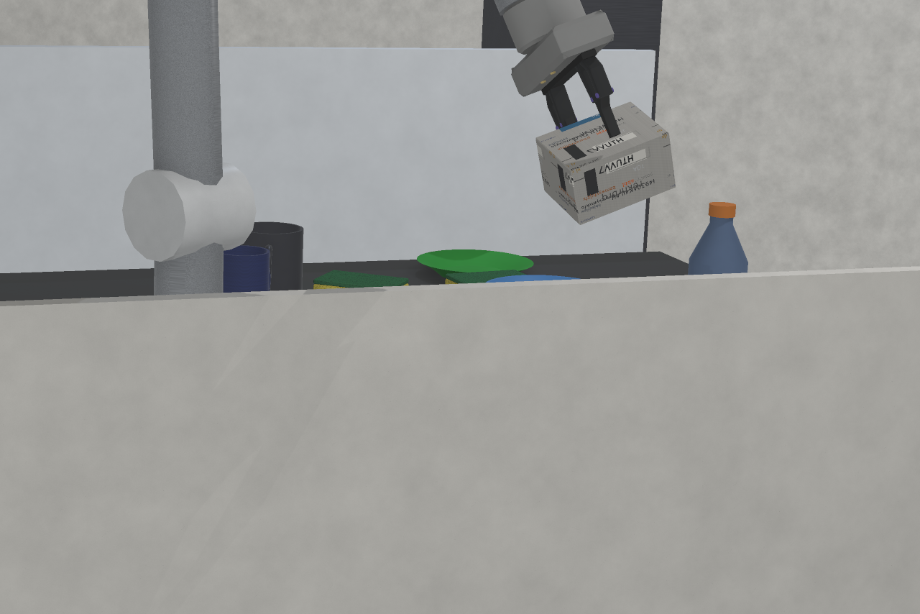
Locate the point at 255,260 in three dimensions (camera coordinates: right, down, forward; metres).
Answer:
(-0.243, -0.055, 2.369)

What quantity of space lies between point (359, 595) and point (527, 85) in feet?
1.713

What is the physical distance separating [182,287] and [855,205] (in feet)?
12.618

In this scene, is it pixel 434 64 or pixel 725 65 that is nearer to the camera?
pixel 434 64

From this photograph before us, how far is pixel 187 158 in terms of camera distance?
2.097 metres

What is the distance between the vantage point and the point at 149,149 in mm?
2836

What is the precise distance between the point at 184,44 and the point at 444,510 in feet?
1.829

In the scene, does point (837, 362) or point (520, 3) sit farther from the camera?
point (837, 362)

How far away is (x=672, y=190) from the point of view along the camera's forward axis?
5850 mm

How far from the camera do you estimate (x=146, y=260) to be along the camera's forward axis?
2870mm

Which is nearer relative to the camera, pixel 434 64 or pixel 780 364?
pixel 780 364

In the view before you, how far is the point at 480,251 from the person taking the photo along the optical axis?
9.544ft

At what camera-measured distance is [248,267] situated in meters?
2.367

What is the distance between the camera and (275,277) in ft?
8.355

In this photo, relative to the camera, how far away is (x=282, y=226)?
2.612 metres

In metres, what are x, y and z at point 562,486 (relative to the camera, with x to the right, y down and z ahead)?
(0.103, 0.180, 2.001)

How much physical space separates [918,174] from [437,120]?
9.675ft

